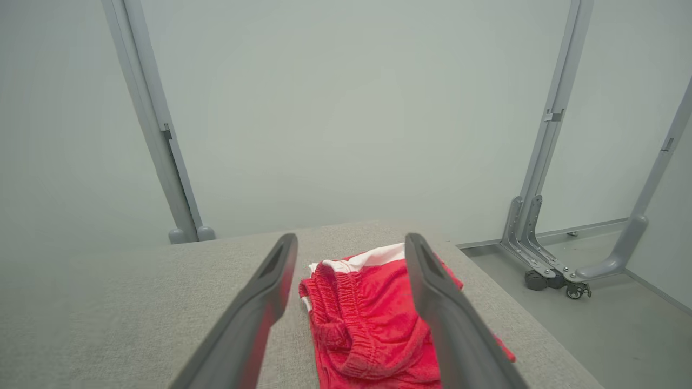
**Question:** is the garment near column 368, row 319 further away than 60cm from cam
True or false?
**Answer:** False.

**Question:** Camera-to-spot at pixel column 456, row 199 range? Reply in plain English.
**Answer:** Roughly 82.8cm from the viewpoint.

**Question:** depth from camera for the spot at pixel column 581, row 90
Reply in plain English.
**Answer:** Somewhere near 72.0cm.

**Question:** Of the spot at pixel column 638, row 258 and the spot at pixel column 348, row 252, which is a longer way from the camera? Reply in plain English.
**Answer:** The spot at pixel column 638, row 258 is farther.

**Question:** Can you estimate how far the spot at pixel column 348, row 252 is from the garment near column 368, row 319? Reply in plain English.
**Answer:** Close to 14.7cm.

